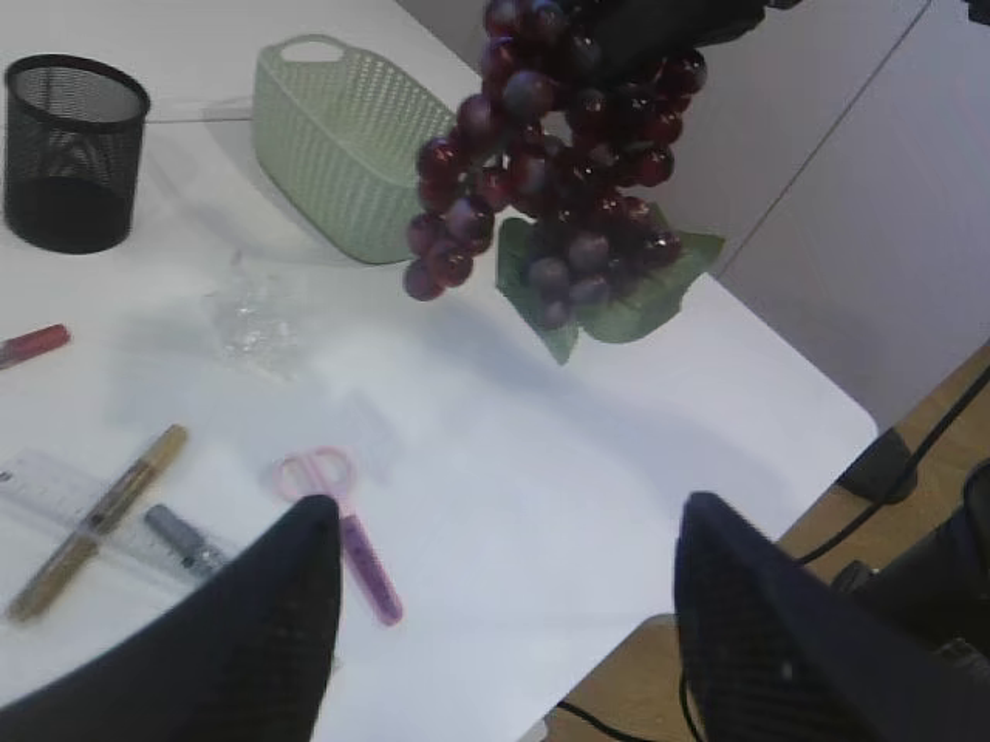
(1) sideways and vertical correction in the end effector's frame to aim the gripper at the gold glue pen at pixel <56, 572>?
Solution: left 21.4 centimetres, down 16.1 centimetres
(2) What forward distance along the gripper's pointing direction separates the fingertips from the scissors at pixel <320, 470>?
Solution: approx. 31.8 centimetres
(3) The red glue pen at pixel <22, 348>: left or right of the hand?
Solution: left
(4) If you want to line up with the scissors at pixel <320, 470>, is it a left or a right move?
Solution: left
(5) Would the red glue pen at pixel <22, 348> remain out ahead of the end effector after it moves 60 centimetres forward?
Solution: no
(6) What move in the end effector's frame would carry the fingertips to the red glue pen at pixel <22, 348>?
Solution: left 28.0 centimetres, down 8.9 centimetres, forward 31.4 centimetres
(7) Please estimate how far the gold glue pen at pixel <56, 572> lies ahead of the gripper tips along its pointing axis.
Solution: approx. 20.2 centimetres
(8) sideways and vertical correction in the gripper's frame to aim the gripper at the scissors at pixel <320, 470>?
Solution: left 11.4 centimetres, down 17.3 centimetres
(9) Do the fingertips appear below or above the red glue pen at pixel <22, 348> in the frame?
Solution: below
